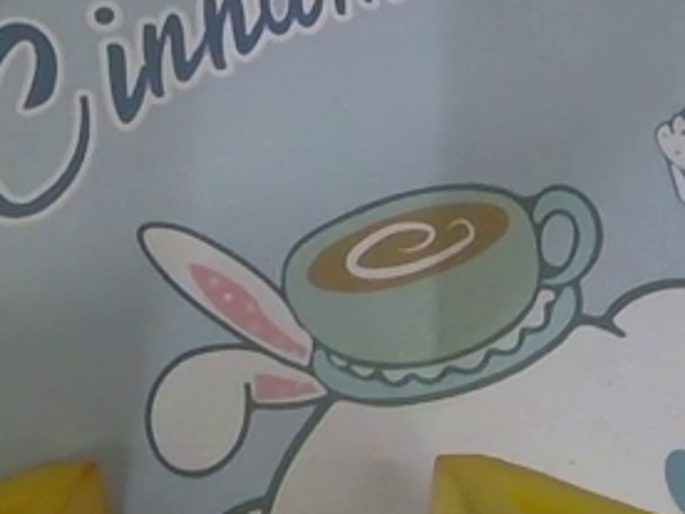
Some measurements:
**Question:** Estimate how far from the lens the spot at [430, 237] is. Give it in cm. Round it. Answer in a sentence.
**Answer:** It's roughly 17 cm from the lens.

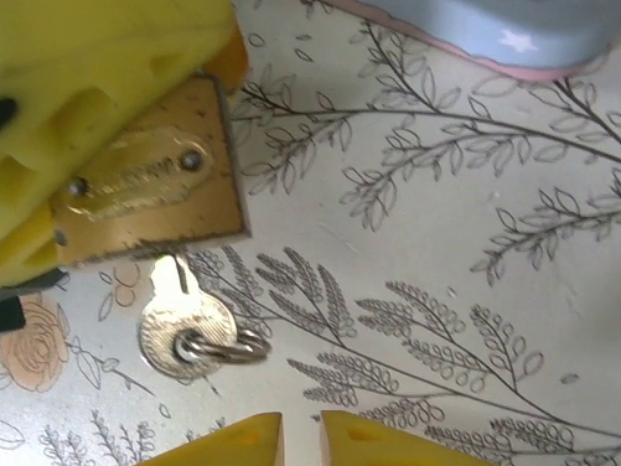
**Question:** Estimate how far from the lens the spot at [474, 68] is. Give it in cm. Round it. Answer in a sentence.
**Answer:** It's roughly 10 cm from the lens.

